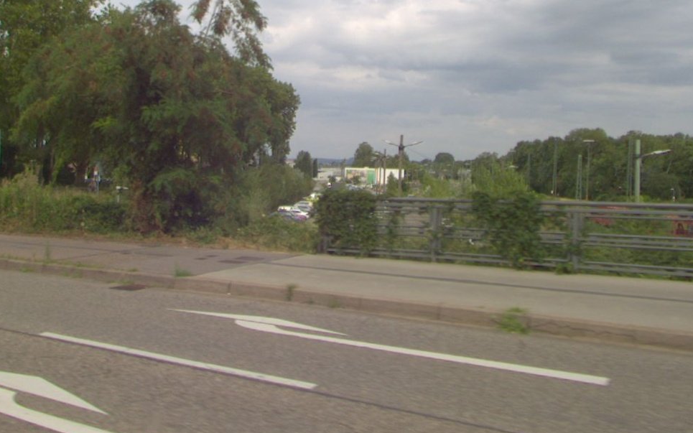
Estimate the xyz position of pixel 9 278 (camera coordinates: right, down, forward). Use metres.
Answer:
(-5.39, 0.96, 10.80)

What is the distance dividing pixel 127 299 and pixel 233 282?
1.48 m

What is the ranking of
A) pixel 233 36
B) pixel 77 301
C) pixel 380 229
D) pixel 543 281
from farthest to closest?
pixel 233 36
pixel 380 229
pixel 543 281
pixel 77 301

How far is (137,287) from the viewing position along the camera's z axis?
10.3 meters

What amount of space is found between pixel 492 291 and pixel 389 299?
155 centimetres

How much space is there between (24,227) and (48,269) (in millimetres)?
7007

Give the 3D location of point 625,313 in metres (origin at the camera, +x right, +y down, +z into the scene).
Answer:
(3.03, 1.01, 8.30)

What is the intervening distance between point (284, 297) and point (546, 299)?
324cm

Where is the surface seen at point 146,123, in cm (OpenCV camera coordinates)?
(-447, -198, 1528)

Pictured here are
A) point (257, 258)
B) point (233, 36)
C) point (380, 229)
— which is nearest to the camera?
point (257, 258)

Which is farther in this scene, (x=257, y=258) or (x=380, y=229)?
(x=380, y=229)

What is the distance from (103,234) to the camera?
53.6 ft

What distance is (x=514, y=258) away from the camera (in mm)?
11438

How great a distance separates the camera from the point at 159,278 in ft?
34.1

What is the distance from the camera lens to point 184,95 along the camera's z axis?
44.7 ft

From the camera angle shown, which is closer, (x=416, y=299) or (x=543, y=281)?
(x=416, y=299)

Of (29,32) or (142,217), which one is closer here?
(142,217)

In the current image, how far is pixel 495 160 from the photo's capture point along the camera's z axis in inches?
2261

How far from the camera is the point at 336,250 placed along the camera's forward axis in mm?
13005

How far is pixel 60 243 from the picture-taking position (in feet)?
47.9

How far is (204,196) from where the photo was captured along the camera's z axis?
1596 cm

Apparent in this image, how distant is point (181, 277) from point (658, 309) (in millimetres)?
6162

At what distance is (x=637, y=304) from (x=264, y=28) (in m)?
11.4
